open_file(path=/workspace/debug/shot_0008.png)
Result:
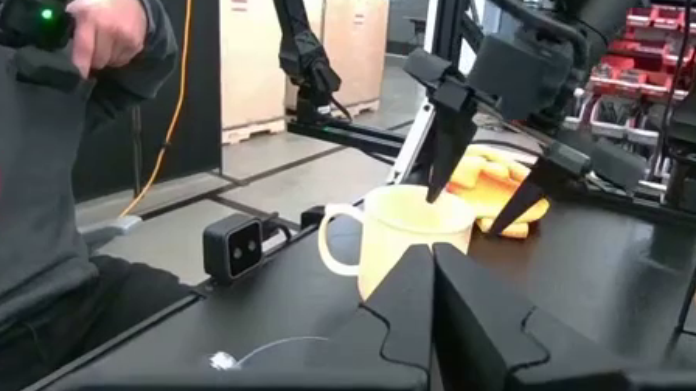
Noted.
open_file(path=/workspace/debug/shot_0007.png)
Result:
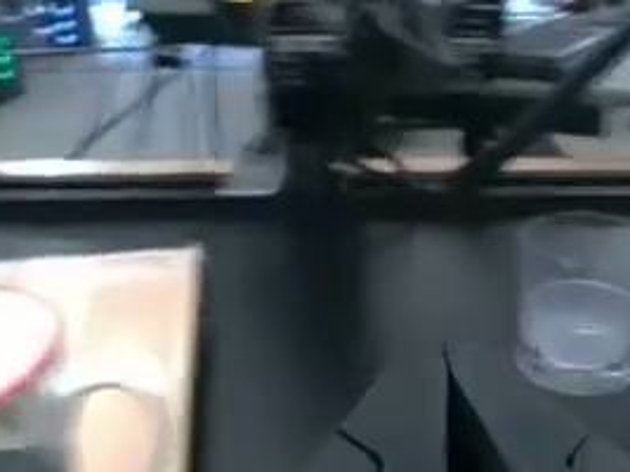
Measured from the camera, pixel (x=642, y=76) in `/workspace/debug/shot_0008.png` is two hundred seven centimetres away.
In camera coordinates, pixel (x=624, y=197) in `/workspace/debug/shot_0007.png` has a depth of seventy centimetres.
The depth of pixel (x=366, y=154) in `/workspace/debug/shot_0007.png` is seventy-five centimetres.
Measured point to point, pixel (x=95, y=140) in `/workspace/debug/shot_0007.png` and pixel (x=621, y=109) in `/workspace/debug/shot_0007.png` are three hundred sixty-one centimetres apart.
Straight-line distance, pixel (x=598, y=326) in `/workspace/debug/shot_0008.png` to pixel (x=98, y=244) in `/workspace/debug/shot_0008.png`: eighty-nine centimetres.
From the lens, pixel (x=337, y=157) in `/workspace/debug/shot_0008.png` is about three hundred sixty-five centimetres away.
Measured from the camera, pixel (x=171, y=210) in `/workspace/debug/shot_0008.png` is two hundred sixty-four centimetres away.
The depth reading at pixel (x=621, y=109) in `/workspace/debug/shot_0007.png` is eighty-eight centimetres.
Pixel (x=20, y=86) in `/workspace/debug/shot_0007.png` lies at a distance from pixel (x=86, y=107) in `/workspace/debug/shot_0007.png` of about seventy-six centimetres.
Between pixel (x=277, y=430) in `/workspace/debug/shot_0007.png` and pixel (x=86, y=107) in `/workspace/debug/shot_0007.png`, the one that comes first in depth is pixel (x=277, y=430) in `/workspace/debug/shot_0007.png`.
